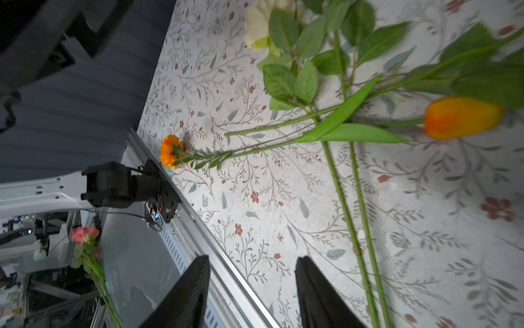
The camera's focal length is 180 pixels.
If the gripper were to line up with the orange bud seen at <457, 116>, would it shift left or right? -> right
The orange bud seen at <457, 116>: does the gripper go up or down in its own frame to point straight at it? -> up
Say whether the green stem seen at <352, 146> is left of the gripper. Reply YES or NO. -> NO
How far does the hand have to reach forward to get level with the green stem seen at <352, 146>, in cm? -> ~13.4 centimetres
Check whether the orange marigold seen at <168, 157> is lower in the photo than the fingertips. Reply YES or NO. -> NO
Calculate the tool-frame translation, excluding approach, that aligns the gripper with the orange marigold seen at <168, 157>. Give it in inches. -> 7.3 inches to the left, then 3.2 inches down
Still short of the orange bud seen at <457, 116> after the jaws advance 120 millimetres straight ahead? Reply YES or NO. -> NO
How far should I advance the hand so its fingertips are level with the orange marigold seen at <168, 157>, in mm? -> ~289 millimetres
